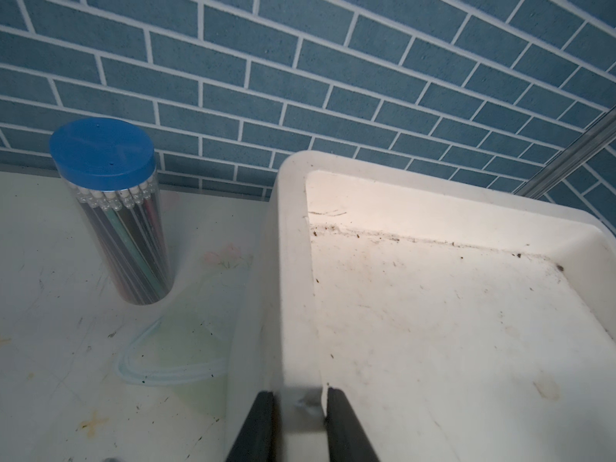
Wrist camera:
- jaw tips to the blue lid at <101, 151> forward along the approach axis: 146 millimetres
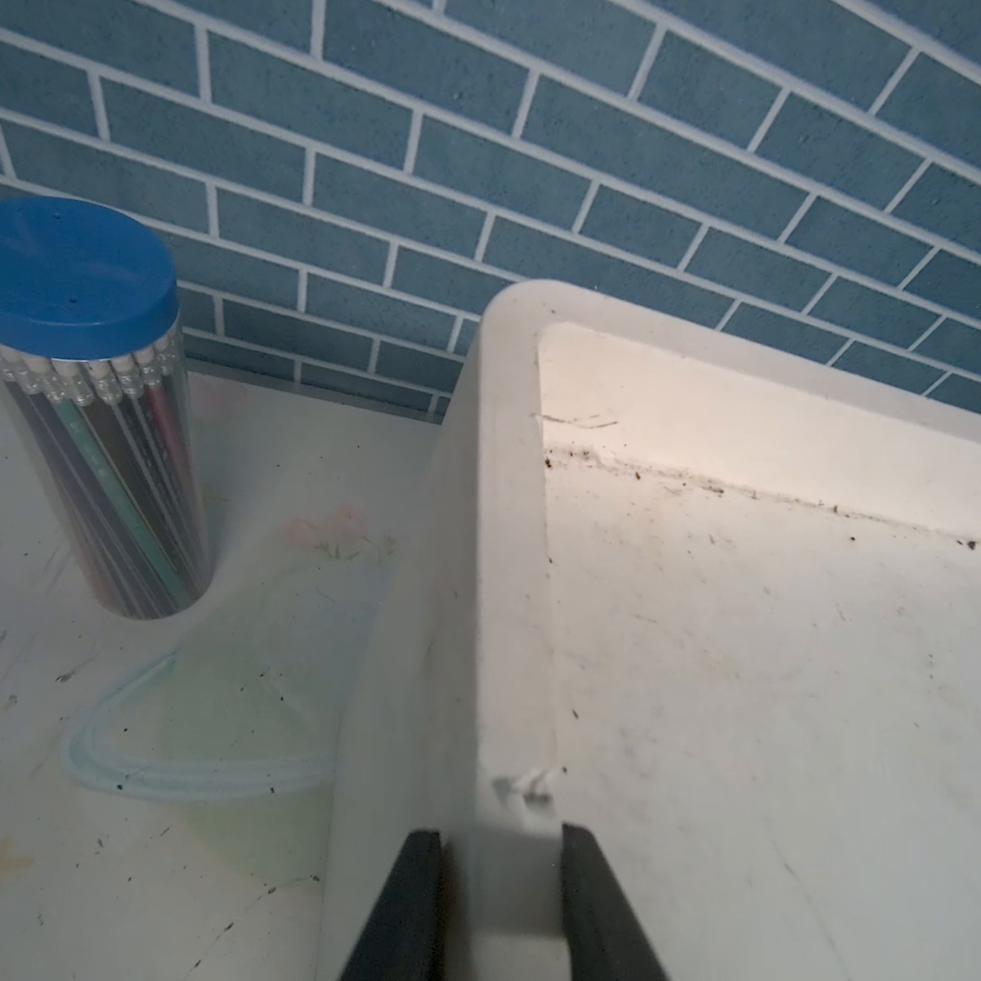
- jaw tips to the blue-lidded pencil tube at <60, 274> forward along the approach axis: 145 millimetres
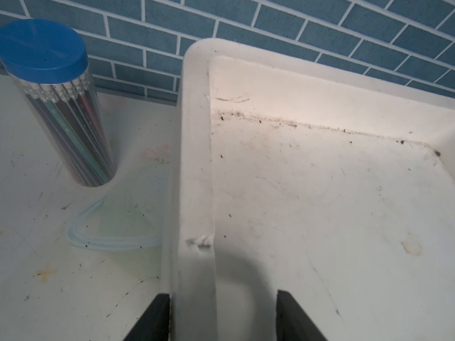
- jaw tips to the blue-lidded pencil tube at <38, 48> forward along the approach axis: 151 millimetres
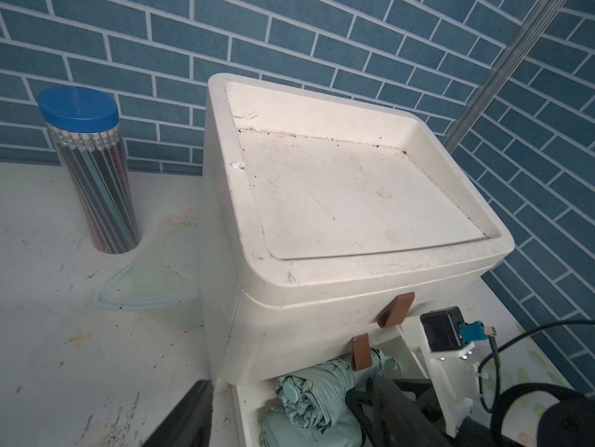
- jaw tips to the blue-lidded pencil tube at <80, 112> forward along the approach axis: 223 millimetres
